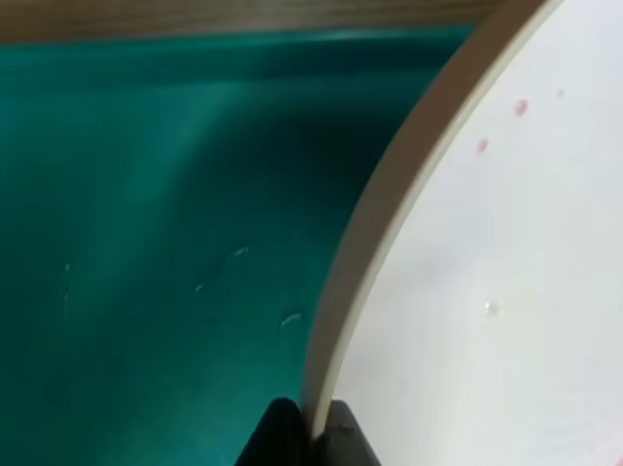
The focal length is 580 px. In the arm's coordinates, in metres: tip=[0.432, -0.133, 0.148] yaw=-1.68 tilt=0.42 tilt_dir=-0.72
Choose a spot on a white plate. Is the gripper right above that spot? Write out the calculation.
White plate: pixel (591, 257)
Spot straight below the gripper: (216, 263)
Error right in the image ~ 0.073 m
Error up in the image ~ 0.021 m
Image right, in the arm's axes = (cos(yaw), sin(yaw)) = (cos(-1.68), sin(-1.68)) = (-0.109, -0.994)
Image up, in the arm's axes = (-sin(yaw), cos(yaw)) = (0.994, -0.109)
Move = error right * image right + error up * image up = 0.073 * (-0.109, -0.994) + 0.021 * (0.994, -0.109) = (0.013, -0.075) m
Target = tip + move = (0.432, -0.133) + (0.013, -0.075) = (0.445, -0.208) m
Distance to move = sqrt(0.013**2 + (-0.075)**2) = 0.076 m
Lined up (within 0.02 m)? 0.076 >= 0.02, so no
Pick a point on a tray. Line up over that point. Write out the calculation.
Tray: pixel (2, 240)
Spot straight below the gripper: (216, 263)
Error right in the image ~ -0.080 m
Error up in the image ~ 0.011 m
Image right, in the arm's axes = (cos(yaw), sin(yaw)) = (cos(-1.68), sin(-1.68)) = (-0.109, -0.994)
Image up, in the arm's axes = (-sin(yaw), cos(yaw)) = (0.994, -0.109)
Move = error right * image right + error up * image up = -0.080 * (-0.109, -0.994) + 0.011 * (0.994, -0.109) = (0.020, 0.078) m
Target = tip + move = (0.432, -0.133) + (0.020, 0.078) = (0.452, -0.055) m
Distance to move = sqrt(0.020**2 + 0.078**2) = 0.081 m
Lined up before moving (within 0.02 m)? 0.081 >= 0.02, so no
